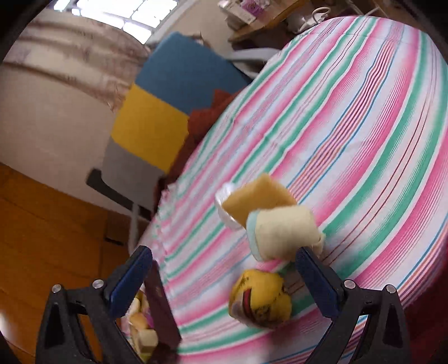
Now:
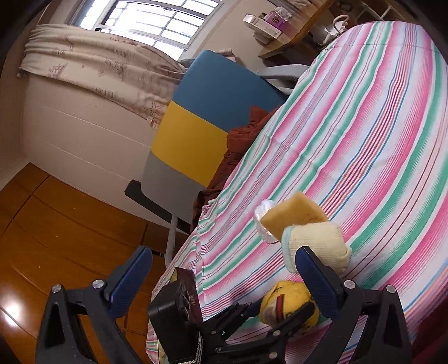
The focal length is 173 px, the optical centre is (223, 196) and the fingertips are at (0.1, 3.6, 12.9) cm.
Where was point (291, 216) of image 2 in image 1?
[256, 200]
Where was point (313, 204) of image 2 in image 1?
[280, 187]
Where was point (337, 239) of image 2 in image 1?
[309, 226]
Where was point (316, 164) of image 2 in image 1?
[282, 145]
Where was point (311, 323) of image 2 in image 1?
[285, 317]
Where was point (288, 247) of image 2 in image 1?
[254, 234]
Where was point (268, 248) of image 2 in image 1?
[232, 235]
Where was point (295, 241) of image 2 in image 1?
[262, 227]
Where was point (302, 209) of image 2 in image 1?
[268, 193]
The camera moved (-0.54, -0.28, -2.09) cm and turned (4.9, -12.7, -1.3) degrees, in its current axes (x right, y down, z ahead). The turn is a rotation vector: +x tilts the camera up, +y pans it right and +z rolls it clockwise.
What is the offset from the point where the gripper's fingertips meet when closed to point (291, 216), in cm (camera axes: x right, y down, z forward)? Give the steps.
Same point in image 1: (256, 200)
Lens distortion: small
Without the rotation = (256, 200) rotated by (-4.9, 12.7, 1.3) degrees = (298, 217)
Disparity in x = 298 - 291 = 7 px, too small to triangulate
Depth by eye ≈ 19.2 cm
Right of the camera ≈ 8.1 cm
Down from the camera ≈ 2.4 cm
Offset = (right, down, depth) - fingertips = (8.1, 2.4, 19.2) - (0.1, 3.6, 12.9) = (8.0, -1.2, 6.3) cm
Between the fingers? no
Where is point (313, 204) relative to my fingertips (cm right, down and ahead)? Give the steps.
Same point in image 1: (280, 187)
Lens distortion: too large to triangulate
Depth by eye ≈ 18.4 cm
Right of the camera ≈ 10.7 cm
Down from the camera ≈ 1.0 cm
Offset = (right, down, depth) - fingertips = (10.7, 1.0, 18.4) - (0.1, 3.6, 12.9) = (10.6, -2.6, 5.5) cm
Between the fingers? no
